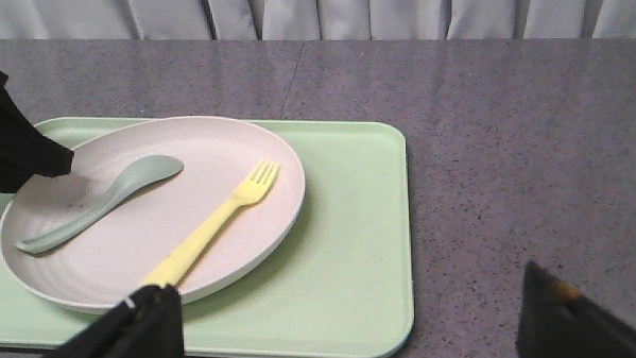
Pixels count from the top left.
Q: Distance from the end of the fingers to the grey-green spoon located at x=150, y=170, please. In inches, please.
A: 14.6 in
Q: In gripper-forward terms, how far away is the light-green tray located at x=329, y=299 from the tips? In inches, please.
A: 8.0 in
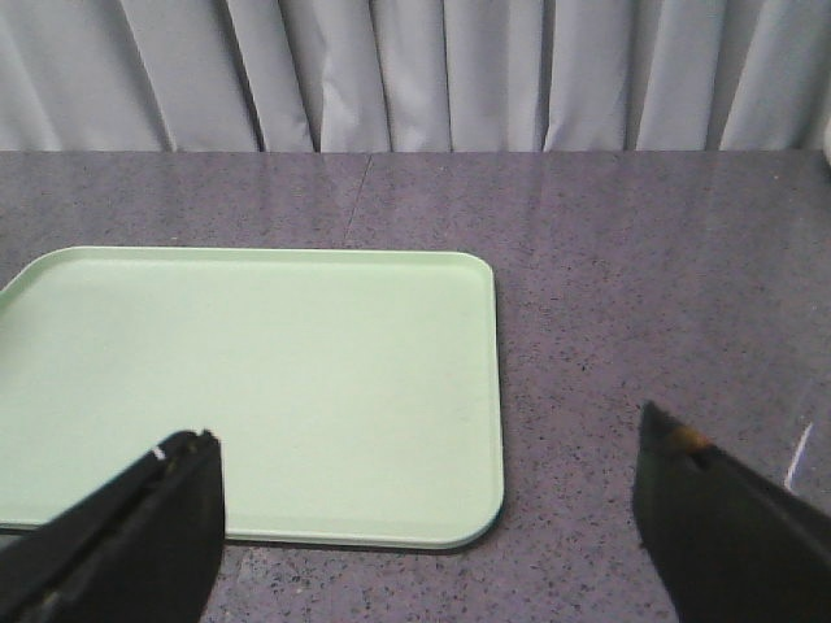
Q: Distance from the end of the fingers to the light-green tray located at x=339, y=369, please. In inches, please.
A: 12.2 in
